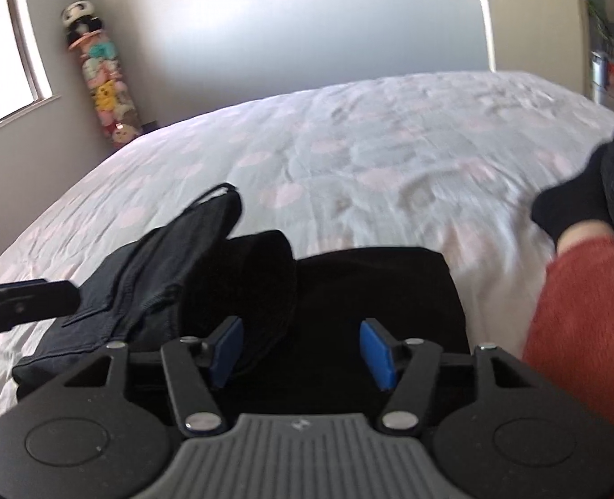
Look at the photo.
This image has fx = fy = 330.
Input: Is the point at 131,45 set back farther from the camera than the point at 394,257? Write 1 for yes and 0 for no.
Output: 1
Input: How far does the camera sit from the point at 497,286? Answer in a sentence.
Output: The camera's distance to the point at 497,286 comes out to 0.283 m.
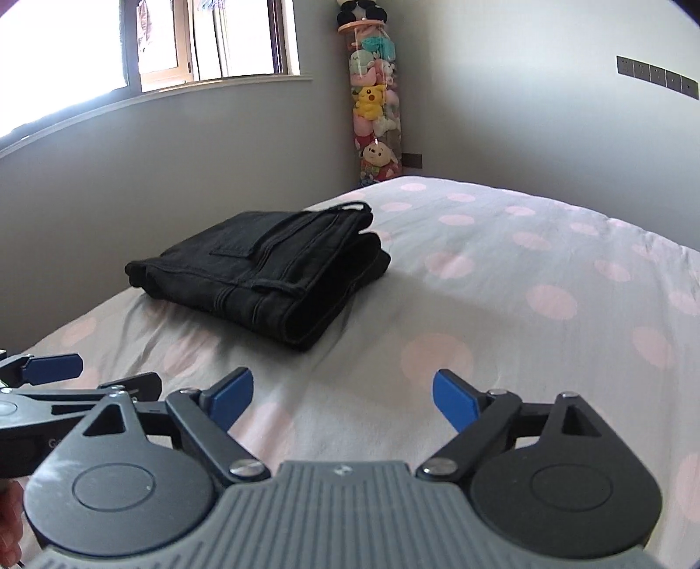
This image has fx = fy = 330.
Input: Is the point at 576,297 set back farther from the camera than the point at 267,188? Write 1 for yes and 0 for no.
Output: 0
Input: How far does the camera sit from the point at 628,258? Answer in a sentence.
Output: The camera's distance to the point at 628,258 comes out to 0.414 m.
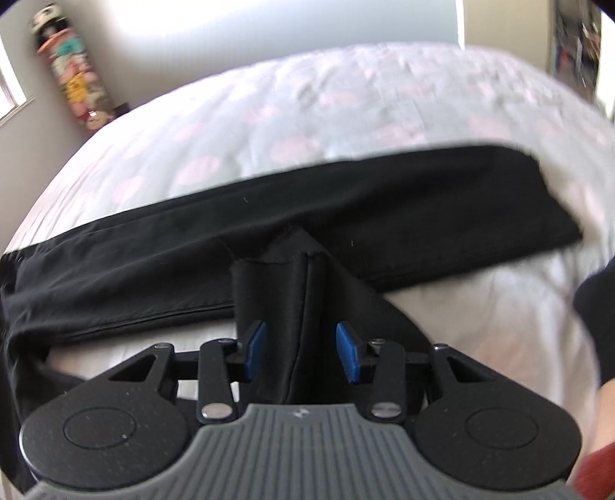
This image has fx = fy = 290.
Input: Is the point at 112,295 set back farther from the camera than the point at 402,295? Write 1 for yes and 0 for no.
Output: 1
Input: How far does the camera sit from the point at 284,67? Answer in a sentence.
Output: The camera's distance to the point at 284,67 comes out to 0.708 m.
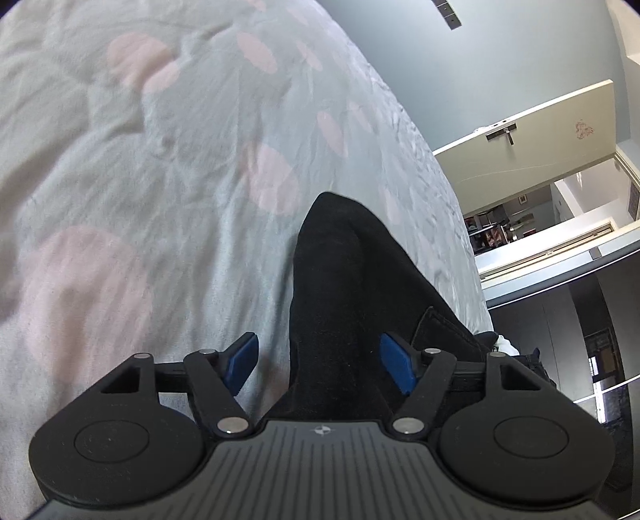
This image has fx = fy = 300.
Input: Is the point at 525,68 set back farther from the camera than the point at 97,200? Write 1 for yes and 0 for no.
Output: 1
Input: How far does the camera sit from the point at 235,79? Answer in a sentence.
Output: The camera's distance to the point at 235,79 comes out to 0.237 m.
